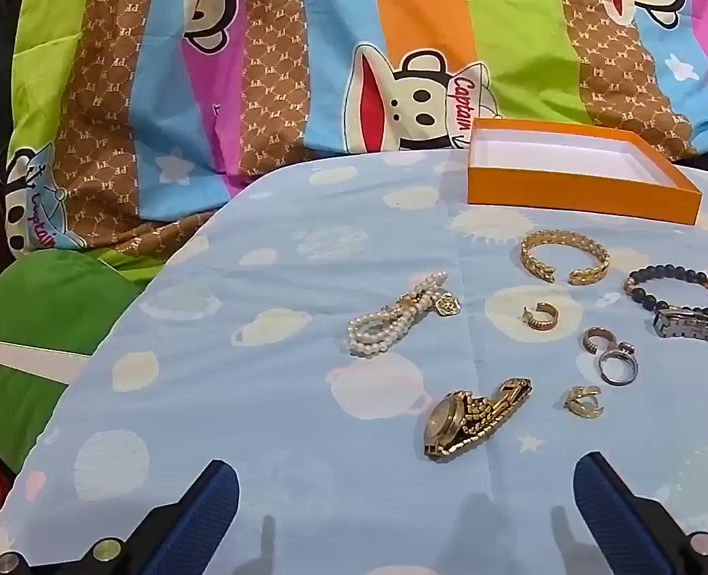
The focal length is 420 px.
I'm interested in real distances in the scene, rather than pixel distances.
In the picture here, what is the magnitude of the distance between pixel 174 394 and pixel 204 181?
475 mm

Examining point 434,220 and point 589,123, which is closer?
point 434,220

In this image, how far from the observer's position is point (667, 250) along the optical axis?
241 millimetres

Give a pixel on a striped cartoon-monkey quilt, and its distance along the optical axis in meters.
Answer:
(403, 33), 0.508 meters

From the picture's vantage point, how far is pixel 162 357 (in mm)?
235

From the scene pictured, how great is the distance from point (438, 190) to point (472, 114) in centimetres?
24.0

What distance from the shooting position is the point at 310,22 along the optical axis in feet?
1.742

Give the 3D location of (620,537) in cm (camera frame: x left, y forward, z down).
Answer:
(-5.8, 6.7, 5.5)

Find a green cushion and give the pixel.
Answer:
(37, 345)

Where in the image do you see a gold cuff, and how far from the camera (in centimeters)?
(564, 257), 25.0 centimeters

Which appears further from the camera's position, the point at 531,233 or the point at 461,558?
the point at 531,233

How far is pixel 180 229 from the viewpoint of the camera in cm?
57.0

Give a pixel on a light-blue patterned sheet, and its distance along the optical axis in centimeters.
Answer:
[268,413], 18.6 centimeters

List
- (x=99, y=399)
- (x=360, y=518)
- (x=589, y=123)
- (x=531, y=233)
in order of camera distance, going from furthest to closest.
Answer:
(x=589, y=123) → (x=531, y=233) → (x=99, y=399) → (x=360, y=518)

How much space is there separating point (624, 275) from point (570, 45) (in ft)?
1.485

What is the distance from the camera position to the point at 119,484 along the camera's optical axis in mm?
161

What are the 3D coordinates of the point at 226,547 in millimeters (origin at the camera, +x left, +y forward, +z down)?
(52, 131, 96)

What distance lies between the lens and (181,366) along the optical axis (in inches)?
8.81

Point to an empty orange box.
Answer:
(583, 172)

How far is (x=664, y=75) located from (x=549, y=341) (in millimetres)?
593

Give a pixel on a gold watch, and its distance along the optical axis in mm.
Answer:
(475, 417), 156 mm

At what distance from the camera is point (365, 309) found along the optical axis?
0.237 metres

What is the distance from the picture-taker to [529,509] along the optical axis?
0.407ft
